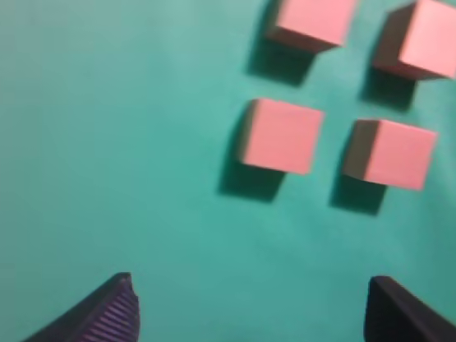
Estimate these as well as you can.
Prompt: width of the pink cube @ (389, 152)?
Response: approximately 38mm

